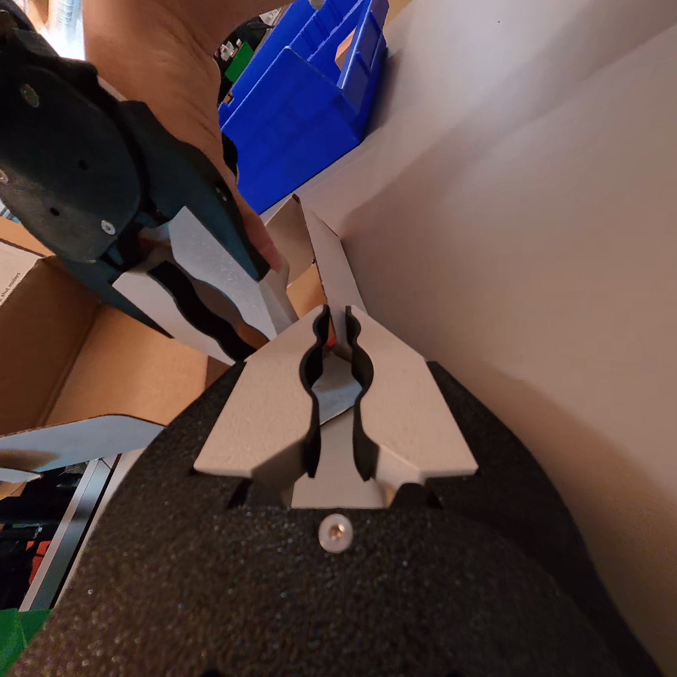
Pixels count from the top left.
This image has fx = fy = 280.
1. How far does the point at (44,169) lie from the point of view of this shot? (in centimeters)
10.8 cm
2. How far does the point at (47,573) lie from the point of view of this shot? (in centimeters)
42.2 cm
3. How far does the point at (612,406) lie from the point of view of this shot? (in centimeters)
9.6 cm
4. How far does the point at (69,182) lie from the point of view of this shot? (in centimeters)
11.0 cm
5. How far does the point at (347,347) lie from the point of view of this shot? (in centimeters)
13.5 cm
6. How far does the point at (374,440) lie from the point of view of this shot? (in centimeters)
7.0 cm
